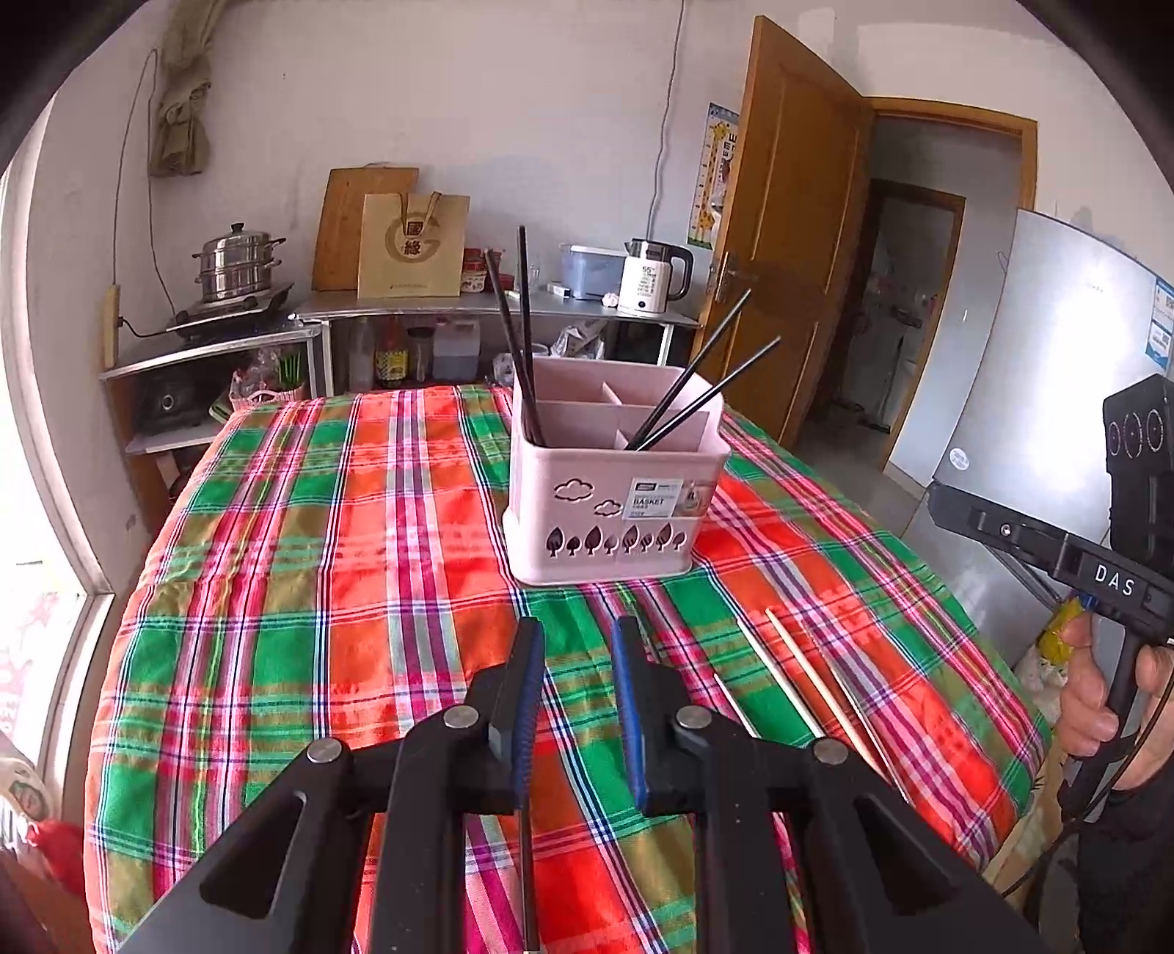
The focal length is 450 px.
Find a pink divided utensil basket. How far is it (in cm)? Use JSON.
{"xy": [596, 511], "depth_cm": 30.7}
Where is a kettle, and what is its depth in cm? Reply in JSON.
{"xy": [646, 296], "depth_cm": 121.9}
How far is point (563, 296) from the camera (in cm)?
141.3
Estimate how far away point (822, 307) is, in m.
1.562
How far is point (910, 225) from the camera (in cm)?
214.6
